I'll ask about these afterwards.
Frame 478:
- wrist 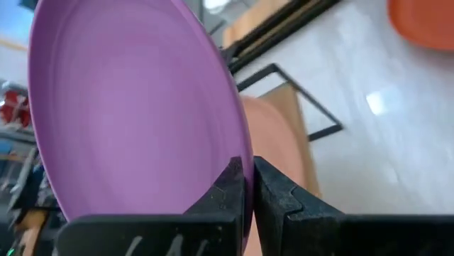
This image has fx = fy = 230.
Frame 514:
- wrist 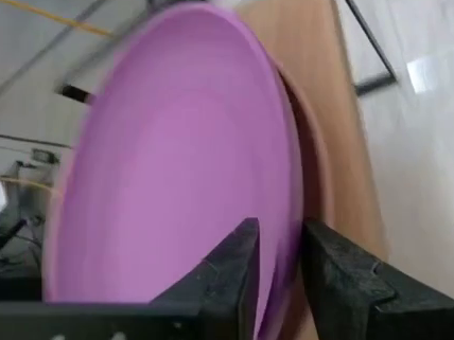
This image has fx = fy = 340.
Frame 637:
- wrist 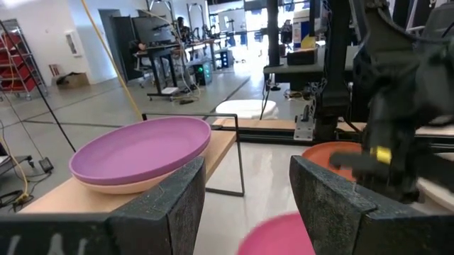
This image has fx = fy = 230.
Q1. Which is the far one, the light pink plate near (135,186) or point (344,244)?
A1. the light pink plate near (135,186)

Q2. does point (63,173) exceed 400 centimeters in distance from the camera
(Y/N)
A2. N

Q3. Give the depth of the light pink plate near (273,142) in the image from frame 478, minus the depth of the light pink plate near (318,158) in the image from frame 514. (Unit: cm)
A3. 7.9 centimeters

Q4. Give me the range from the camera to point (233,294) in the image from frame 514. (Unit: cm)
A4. about 6.1 centimeters

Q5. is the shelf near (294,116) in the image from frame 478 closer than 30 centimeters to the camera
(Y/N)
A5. Y

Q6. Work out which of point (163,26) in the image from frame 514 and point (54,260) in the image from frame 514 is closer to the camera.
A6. point (163,26) in the image from frame 514

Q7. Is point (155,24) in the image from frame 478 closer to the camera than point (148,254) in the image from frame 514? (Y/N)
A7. Y

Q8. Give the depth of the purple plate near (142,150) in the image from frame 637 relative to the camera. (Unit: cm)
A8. about 35.8 centimeters

